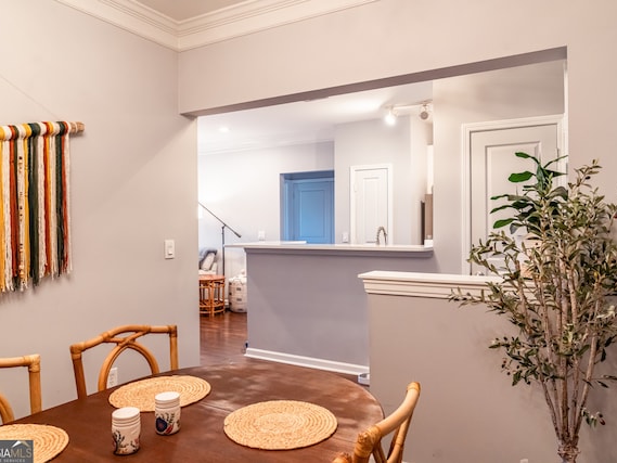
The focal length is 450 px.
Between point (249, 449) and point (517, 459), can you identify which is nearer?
point (249, 449)

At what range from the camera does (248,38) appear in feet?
8.70

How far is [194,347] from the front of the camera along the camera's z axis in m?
3.09

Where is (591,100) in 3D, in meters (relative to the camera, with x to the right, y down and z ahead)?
(1.13, -0.52, 1.81)

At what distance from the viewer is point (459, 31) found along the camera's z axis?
2062 mm

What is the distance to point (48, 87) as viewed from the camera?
2254 mm

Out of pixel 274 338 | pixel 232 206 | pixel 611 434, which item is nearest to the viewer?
pixel 611 434

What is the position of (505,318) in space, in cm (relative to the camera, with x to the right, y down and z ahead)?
(85, 37, 195)

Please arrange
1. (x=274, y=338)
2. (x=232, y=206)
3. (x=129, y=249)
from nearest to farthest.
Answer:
1. (x=129, y=249)
2. (x=274, y=338)
3. (x=232, y=206)

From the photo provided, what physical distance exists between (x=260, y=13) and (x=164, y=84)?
758 millimetres

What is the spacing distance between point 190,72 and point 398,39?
1383mm

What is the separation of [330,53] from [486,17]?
78 centimetres

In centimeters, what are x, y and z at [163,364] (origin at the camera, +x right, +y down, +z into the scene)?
(-90, 83, 283)

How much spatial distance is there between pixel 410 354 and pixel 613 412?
82 centimetres

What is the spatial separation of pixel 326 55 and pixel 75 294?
1812 millimetres

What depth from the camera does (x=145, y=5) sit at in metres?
2.61

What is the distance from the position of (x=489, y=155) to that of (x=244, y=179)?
14.3 ft

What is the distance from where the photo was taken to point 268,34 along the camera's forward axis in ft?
8.47

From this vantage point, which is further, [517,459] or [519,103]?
[519,103]

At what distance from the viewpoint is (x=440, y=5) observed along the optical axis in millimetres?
2096

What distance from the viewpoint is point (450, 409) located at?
6.84 feet

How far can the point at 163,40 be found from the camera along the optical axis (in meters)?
2.83

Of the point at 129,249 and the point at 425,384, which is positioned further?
the point at 129,249
